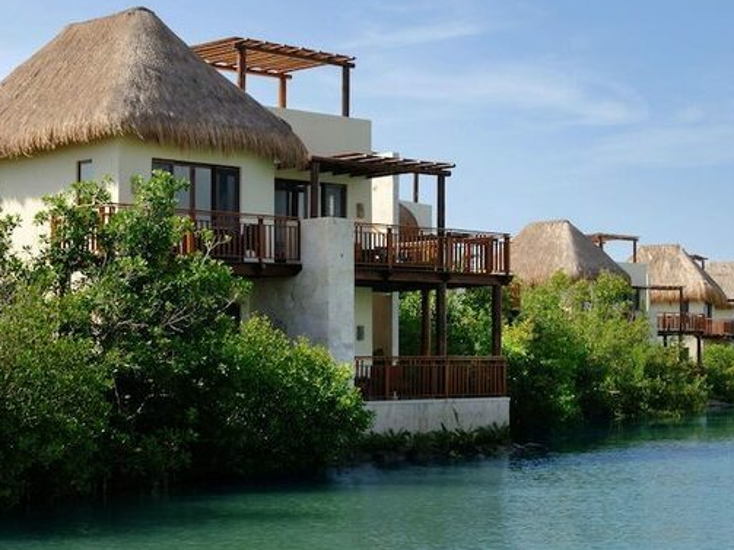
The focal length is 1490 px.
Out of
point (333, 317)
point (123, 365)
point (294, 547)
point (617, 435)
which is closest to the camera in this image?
point (294, 547)

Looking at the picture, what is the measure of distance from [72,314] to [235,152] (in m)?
7.22

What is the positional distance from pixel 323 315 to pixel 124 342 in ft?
20.2

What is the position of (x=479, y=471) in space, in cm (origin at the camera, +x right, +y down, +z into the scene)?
(195, 341, 2591)

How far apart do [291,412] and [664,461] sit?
8372mm

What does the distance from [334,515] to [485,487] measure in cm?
424

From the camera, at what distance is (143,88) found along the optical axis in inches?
1022

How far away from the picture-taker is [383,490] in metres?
22.6

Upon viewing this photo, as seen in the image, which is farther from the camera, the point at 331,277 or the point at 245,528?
the point at 331,277

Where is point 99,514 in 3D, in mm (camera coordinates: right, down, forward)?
(-3503, 3139, 19578)

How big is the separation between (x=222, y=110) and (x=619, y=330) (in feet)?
63.3

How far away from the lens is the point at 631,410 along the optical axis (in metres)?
44.1

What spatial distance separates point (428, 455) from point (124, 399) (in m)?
7.92

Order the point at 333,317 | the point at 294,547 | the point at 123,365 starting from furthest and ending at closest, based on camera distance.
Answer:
the point at 333,317, the point at 123,365, the point at 294,547

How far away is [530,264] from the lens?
2137 inches

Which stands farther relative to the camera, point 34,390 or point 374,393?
point 374,393

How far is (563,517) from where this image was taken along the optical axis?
19788mm

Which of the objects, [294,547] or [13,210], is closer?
[294,547]

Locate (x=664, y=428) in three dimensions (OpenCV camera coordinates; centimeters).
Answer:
(796, 409, 4004)

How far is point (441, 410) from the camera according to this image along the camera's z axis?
95.0 ft

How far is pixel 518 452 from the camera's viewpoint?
30.0 metres

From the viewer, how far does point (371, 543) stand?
56.7 feet

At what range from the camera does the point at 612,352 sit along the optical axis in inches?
1682
